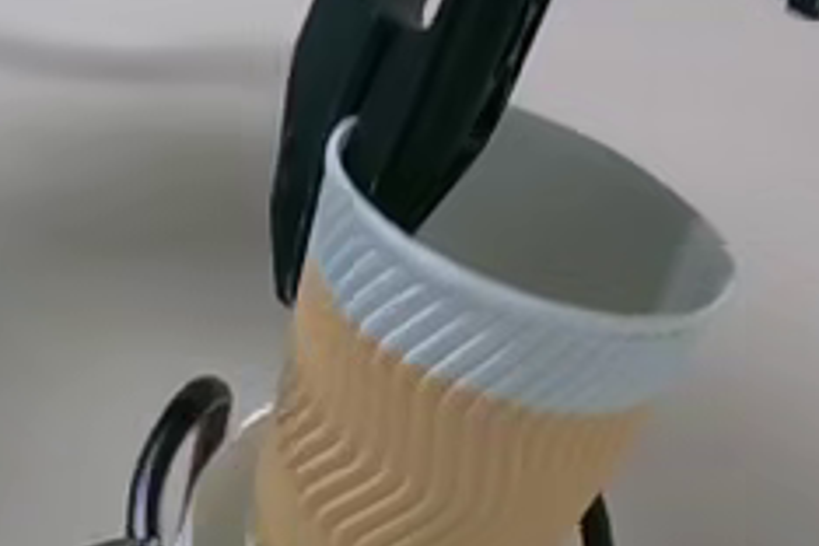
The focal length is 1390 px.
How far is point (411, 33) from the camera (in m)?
0.22
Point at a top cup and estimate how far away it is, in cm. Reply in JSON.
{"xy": [477, 362], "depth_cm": 19.8}
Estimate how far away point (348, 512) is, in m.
0.23
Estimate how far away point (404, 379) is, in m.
0.20
